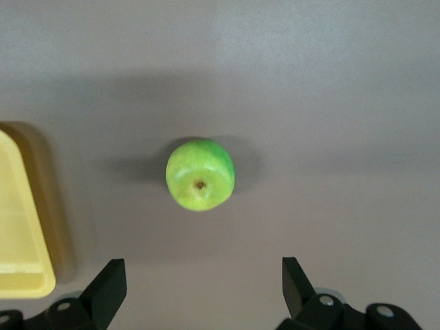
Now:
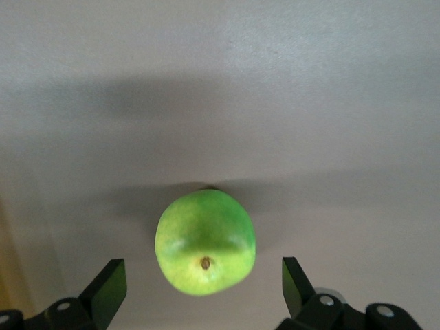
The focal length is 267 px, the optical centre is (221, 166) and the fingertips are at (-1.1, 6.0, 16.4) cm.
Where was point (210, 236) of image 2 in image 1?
[203, 165]
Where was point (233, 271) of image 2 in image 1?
[218, 190]
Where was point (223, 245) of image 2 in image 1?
[212, 172]
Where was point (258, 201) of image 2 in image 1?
[238, 150]
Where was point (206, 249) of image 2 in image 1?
[201, 174]
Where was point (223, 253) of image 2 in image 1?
[212, 177]
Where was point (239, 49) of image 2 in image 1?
[226, 41]
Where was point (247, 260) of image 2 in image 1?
[228, 184]
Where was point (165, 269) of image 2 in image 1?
[172, 188]
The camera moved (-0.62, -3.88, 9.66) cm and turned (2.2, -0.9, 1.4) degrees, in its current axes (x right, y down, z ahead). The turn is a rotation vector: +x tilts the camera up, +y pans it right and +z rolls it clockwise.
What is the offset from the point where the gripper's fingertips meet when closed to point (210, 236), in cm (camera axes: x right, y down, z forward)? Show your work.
In image 1: (203, 165)
Lens distortion: small
With the camera's turn undone = (203, 165) rotated by (-2.2, 0.9, -1.4) degrees = (207, 176)
Disparity in y = 176 − 236 = -60 px
Pixels from centre = 176 − 166 = 10 px
Depth = (focal length × move down − pixels from centre × move ahead) / disparity = (267 × (-3.88) − 10 × 9.66) / (-60) = (-1035.96 − 96.6) / (-60) = -1132.56 / (-60) = 18.9 cm
Right of the camera = (x − centre x) × depth / focal length = (210 − 221) × 18.9 / 267 = -0.8 cm
Down from the camera = (y − centre y) × depth / focal length = (236 − 166) × 18.9 / 267 = 5.0 cm
Offset = (right, down, depth) − fingertips = (-0.8, 5.0, 18.9) − (-1.1, 6.0, 16.4) = (0.3, -1.0, 2.5) cm
Between the fingers? no
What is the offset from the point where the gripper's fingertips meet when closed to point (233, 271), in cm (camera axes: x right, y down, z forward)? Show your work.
In image 1: (218, 190)
Lens distortion: small
With the camera's turn undone = (218, 190) rotated by (-2.2, 0.9, -1.4) degrees = (223, 200)
Disparity in y = 200 − 271 = -71 px
Pixels from centre = 200 − 166 = 34 px
Depth = (focal length × move down − pixels from centre × move ahead) / disparity = (267 × (-3.88) − 34 × 9.66) / (-71) = (-1035.96 − 328.44) / (-71) = -1364.4 / (-71) = 19.2 cm
Right of the camera = (x − centre x) × depth / focal length = (233 − 221) × 19.2 / 267 = 0.9 cm
Down from the camera = (y − centre y) × depth / focal length = (271 − 166) × 19.2 / 267 = 7.6 cm
Offset = (right, down, depth) − fingertips = (0.9, 7.6, 19.2) − (-1.1, 6.0, 16.4) = (2.0, 1.6, 2.8) cm
Between the fingers? no
